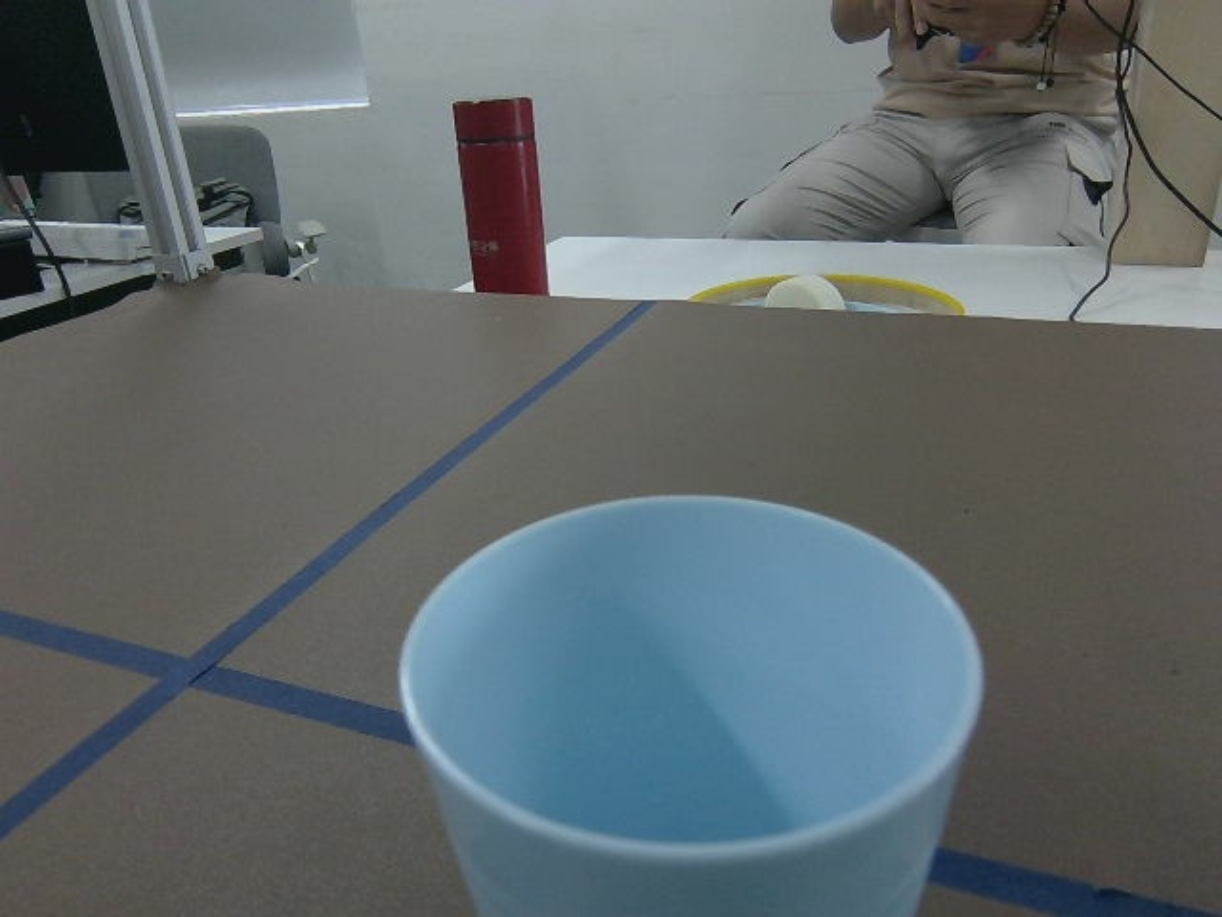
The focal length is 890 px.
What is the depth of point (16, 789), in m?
0.224
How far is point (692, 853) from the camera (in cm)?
8.7
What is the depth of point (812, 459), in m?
0.366
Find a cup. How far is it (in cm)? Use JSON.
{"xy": [684, 705], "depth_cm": 16.6}
